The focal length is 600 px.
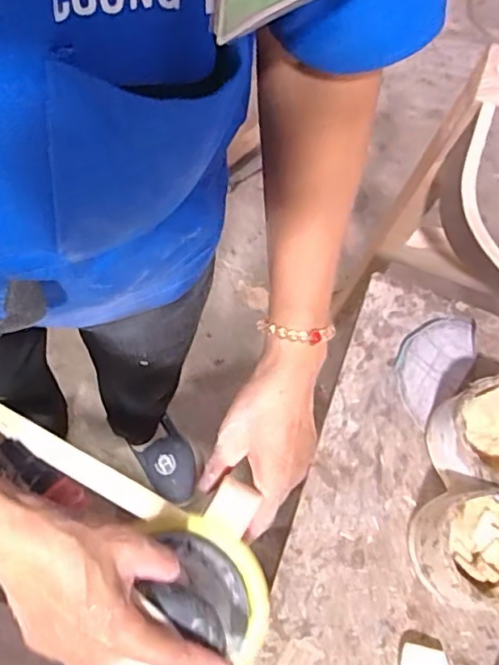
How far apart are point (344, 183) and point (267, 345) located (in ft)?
0.388

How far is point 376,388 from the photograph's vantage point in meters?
0.542

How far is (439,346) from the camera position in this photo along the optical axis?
561 mm

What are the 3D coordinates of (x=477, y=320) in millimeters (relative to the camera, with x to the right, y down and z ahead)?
(208, -10, 579)

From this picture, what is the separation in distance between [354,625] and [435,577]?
7.2 cm

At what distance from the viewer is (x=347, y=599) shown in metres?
0.468

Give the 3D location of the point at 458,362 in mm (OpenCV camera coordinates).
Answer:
(185, 28, 560)

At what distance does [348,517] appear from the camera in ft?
1.610

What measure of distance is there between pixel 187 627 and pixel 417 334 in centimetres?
34.1

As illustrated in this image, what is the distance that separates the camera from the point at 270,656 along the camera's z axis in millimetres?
441

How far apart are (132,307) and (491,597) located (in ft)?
1.121

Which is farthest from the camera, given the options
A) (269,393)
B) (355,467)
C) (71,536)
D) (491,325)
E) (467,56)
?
(467,56)

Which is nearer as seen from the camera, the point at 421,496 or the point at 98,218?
the point at 98,218

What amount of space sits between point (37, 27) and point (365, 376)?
17.01 inches

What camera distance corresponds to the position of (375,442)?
1.705 ft

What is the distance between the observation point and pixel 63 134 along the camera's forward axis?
0.609 ft

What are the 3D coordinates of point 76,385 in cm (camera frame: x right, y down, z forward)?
(-34.4, 10.4, 114.8)

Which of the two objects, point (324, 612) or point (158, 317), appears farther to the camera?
point (158, 317)

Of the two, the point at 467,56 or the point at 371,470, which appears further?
the point at 467,56

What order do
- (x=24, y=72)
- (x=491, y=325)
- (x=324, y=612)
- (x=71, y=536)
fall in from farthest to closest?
(x=491, y=325) → (x=324, y=612) → (x=71, y=536) → (x=24, y=72)

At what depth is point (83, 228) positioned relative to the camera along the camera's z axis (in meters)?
0.220

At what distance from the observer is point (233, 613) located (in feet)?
1.256

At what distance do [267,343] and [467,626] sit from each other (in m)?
0.272
